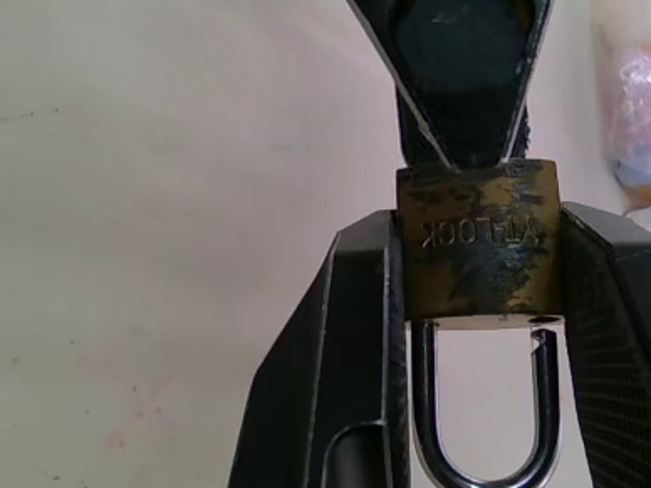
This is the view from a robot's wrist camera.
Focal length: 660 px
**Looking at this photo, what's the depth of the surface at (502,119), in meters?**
I'd say 0.092 m.

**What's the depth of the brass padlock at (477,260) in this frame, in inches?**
3.5 in.

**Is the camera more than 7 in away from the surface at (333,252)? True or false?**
false

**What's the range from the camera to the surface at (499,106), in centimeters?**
The depth is 9.1 cm.

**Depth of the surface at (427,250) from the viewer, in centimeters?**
Roughly 9.0 cm from the viewpoint.

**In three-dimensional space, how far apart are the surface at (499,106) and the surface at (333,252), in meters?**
0.032 m or so.

